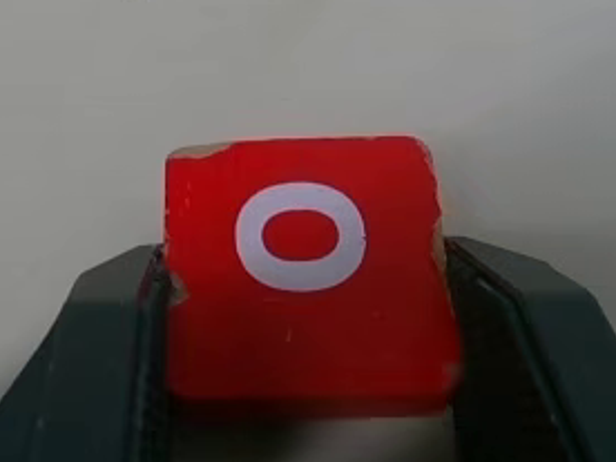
**What depth does the camera see the point at column 231, row 396 at in meters? A rough figure will do. Number only.**
0.09

**Does the point at column 275, row 155 or the point at column 68, row 32 sit farther from the camera?**
point at column 68, row 32

**closer to camera: the point at column 14, row 311 or the point at column 83, row 387?**
point at column 83, row 387

**i need the depth for the point at column 489, row 83
Answer in meters. A rough figure will do. Number only.**
0.12

**what is distance of the point at column 251, row 77 to the camera
Answer in meters. A rough figure will do. Number only.**
0.12

